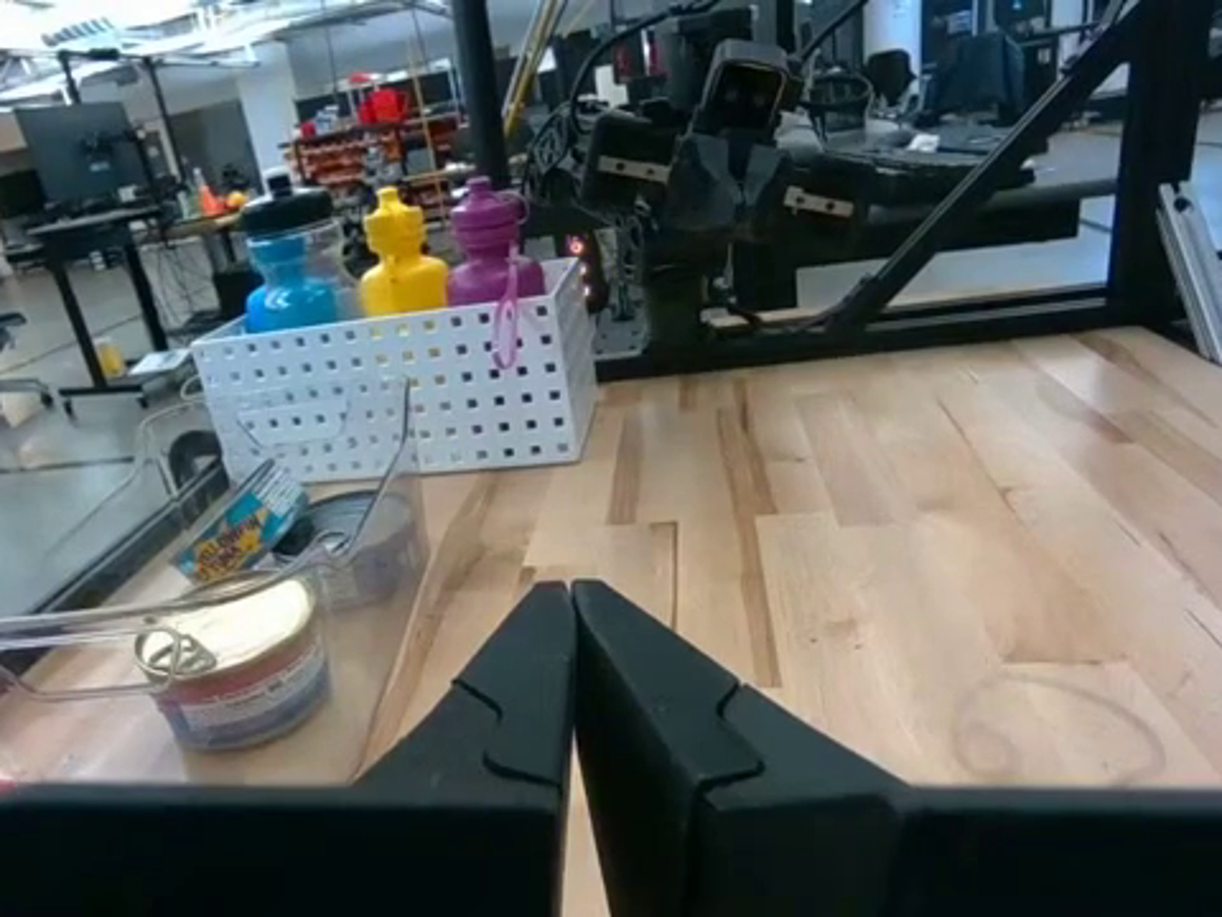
Q1. Would the can at column 243, row 666 make it through a 99 mm-wide passage?
A1. Yes.

Q2. What distance is the can at column 243, row 666 from the camera at in mm?
A2. 349 mm.

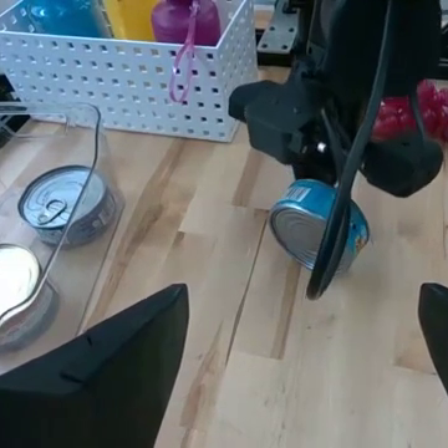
Q3. Would the round metal can at column 51, row 193 make it through a 100 mm-wide passage?
A3. Yes.

Q4. What distance is the round metal can at column 51, row 193 from the camera at in mm?
A4. 405 mm.

